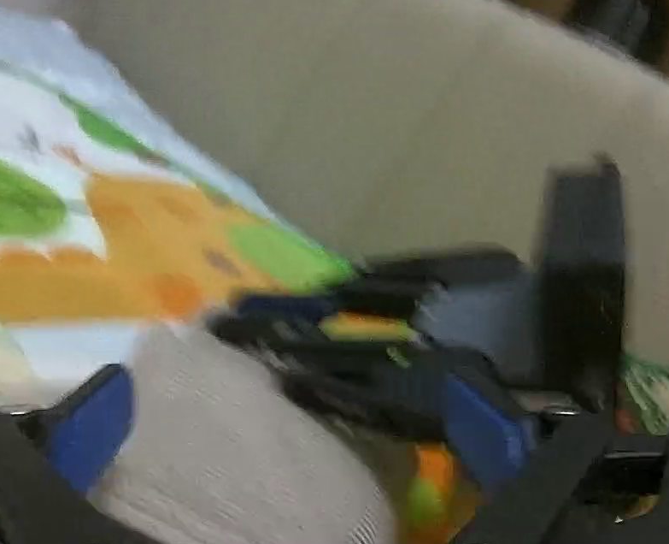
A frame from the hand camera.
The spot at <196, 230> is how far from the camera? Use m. 0.534
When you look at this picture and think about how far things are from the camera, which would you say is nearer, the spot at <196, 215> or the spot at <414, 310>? spot at <414, 310>
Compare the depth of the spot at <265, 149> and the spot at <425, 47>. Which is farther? spot at <265, 149>
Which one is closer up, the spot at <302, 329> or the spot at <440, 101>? spot at <302, 329>
